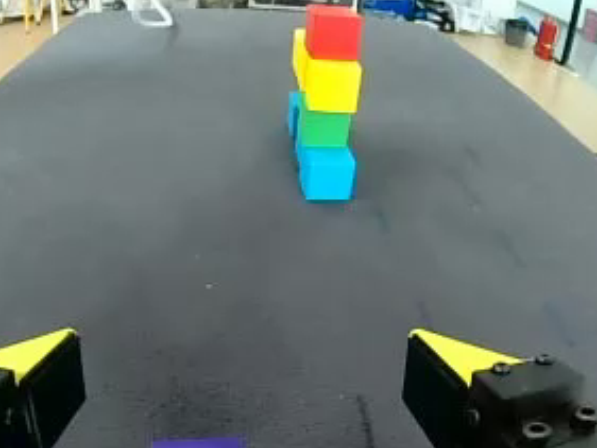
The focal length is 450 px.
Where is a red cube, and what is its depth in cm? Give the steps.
Location: (334, 26)
Endpoints: (306, 30), (359, 34)
Apparent span = √((359 − 306)² + (34 − 30)²) = 53 px
Real span ≈ 3.3 cm
Distance from the camera = focal length × real span ÷ apparent span = 450 × 3.3 ÷ 53 = 28.0 cm
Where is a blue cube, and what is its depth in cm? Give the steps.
Location: (323, 164)
Endpoints: (300, 174), (353, 174)
Apparent span = 353 − 300 = 53 px
Real span ≈ 3.5 cm
Distance from the camera = focal length × real span ÷ apparent span = 450 × 3.5 ÷ 53 = 29.7 cm
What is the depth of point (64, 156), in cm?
33.3
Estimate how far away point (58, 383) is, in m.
0.09
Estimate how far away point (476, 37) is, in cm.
410.5
